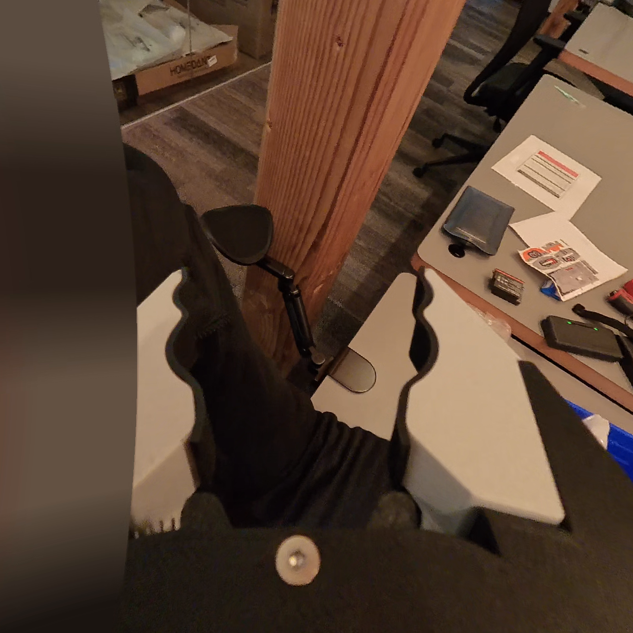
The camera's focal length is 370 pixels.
In this picture, how far from the camera is pixel (318, 477)?
[A] 568 mm
[B] 933 mm
[C] 345 mm
[C]
In this picture, how far from the camera is pixel (592, 348)?
[A] 2733 mm
[B] 653 mm
[C] 1336 mm
[D] 5591 mm
[B]
In this picture, how far from the camera is pixel (564, 3)?
[A] 1981 mm
[B] 3471 mm
[B]
In this picture, how far from the camera is pixel (129, 1)?
[A] 1952 mm
[B] 2855 mm
[A]
In this picture, how far from the camera is pixel (419, 9)?
[A] 375 mm
[B] 258 mm
[A]
In this picture, how far from the camera is pixel (203, 370)?
[A] 1112 mm
[B] 249 mm
[C] 526 mm
[D] 2348 mm
[B]
